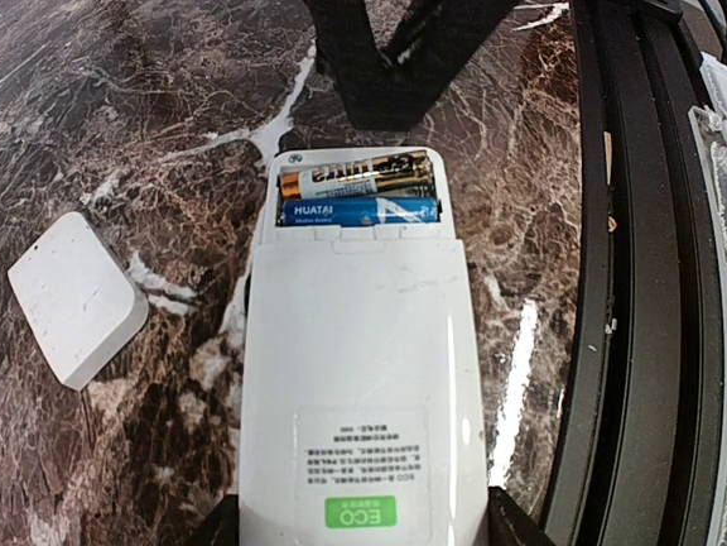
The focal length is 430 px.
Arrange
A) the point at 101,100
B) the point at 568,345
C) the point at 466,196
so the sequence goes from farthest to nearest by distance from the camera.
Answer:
the point at 101,100, the point at 466,196, the point at 568,345

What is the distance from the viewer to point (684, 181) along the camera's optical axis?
138mm

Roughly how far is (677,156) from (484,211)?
99 mm

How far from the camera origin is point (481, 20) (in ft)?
0.236

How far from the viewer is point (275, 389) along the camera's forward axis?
0.304ft

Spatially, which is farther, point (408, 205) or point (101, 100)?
point (101, 100)

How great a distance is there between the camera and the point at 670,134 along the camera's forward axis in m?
0.151

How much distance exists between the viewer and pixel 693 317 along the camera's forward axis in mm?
115

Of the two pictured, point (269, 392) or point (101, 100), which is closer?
point (269, 392)

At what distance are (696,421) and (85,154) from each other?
244 millimetres

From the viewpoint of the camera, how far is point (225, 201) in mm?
137

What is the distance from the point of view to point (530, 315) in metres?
0.117

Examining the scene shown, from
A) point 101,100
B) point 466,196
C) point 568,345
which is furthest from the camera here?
point 101,100

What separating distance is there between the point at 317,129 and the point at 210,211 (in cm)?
4.8

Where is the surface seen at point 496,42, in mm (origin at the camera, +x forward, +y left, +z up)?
(174, -61, 106)

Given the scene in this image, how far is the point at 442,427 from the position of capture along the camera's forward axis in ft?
0.289

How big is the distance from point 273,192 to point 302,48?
0.304ft

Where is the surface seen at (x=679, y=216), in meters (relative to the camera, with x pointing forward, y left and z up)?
(0.132, -0.119, 0.022)

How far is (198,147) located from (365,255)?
86 mm

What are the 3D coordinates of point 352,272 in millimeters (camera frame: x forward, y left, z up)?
(105, 3, 0)

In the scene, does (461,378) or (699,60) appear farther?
(699,60)

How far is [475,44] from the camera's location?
77mm

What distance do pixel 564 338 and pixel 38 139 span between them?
0.763 feet
